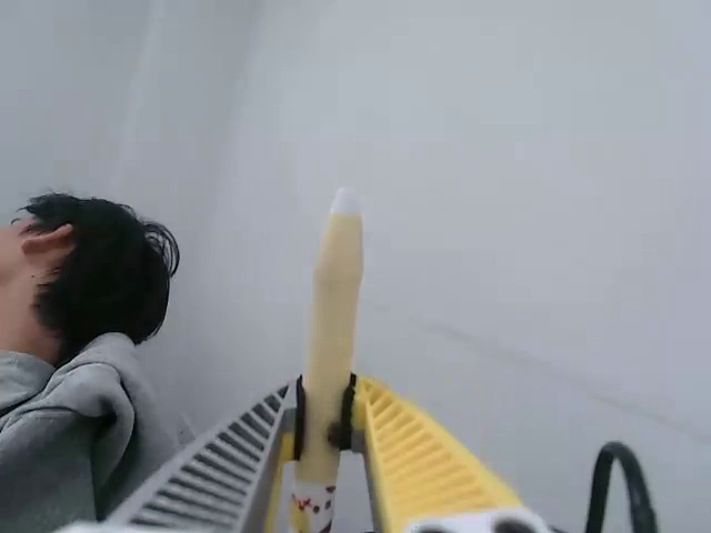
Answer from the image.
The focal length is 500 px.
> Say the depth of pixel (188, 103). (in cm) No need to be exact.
118 cm
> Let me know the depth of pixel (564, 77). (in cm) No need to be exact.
65 cm
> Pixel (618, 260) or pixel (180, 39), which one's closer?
Pixel (618, 260)
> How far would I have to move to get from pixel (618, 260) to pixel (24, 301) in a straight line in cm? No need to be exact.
68 cm
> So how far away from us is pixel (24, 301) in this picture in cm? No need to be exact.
56 cm
